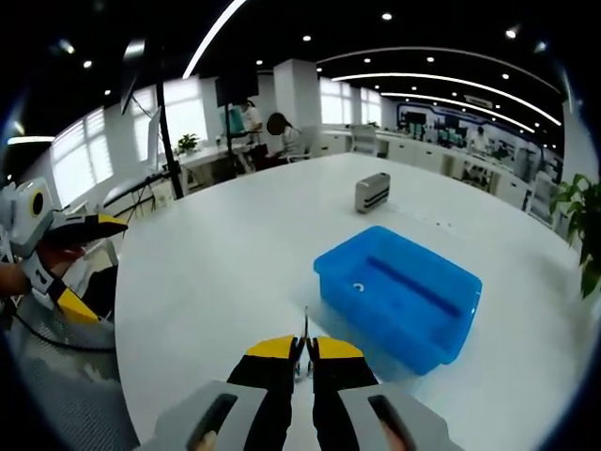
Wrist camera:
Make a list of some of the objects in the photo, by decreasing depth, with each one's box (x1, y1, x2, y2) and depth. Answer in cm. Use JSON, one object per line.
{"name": "computer monitor", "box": [405, 112, 426, 125], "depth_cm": 390.5}
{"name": "computer monitor", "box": [445, 115, 459, 129], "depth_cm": 324.8}
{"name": "office chair", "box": [350, 125, 379, 157], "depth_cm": 253.3}
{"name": "green potted plant", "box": [175, 133, 199, 155], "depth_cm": 231.7}
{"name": "computer monitor", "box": [220, 107, 245, 134], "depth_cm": 149.1}
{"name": "computer monitor", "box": [216, 60, 259, 107], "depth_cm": 127.1}
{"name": "computer monitor", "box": [147, 107, 162, 174], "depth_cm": 49.6}
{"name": "gray rectangular box", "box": [355, 173, 391, 213], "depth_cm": 38.2}
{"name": "blue plastic bin", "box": [314, 226, 482, 375], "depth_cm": 19.7}

